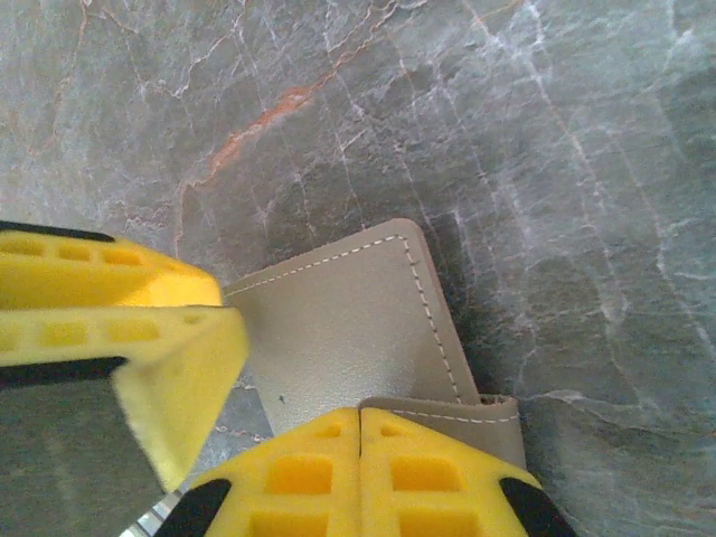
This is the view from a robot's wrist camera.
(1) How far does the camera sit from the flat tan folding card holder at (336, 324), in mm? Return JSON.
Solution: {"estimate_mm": 107}
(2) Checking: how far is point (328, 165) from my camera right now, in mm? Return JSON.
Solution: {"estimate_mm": 118}
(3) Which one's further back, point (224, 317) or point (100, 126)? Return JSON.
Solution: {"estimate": "point (100, 126)"}
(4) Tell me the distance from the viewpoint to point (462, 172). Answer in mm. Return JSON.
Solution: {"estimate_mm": 95}
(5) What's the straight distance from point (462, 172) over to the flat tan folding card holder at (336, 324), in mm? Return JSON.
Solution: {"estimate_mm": 46}
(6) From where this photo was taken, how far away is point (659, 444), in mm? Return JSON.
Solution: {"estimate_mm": 83}
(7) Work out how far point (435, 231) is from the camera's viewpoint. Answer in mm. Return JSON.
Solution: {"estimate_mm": 103}
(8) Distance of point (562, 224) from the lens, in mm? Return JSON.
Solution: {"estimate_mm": 85}
